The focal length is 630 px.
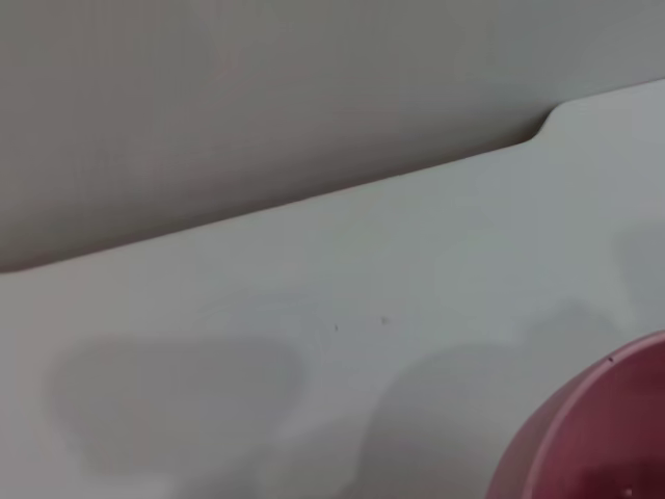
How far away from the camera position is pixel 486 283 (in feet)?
1.057

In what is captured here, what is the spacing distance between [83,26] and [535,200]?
253 millimetres

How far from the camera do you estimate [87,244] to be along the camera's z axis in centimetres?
31.9

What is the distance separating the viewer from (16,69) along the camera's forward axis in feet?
0.751

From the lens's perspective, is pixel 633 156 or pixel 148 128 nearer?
pixel 148 128

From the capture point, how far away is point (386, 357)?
28.6 centimetres

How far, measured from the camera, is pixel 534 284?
327 mm

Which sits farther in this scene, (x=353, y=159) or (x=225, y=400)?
(x=353, y=159)

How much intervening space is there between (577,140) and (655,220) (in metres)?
0.069

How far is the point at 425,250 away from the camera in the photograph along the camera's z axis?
32.8 cm

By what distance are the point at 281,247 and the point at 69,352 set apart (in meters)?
0.107

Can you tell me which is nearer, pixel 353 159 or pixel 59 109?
pixel 59 109

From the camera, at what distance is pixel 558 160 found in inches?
15.31

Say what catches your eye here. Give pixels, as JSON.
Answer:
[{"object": "pink bowl", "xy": [593, 437]}]

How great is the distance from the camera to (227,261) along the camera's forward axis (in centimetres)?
30.2

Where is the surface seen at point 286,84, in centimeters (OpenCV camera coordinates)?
(-1.8, -7.8, 29.5)

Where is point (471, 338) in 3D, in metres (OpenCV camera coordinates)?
(0.069, 0.041, 0.301)

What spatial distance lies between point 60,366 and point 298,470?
0.105 metres
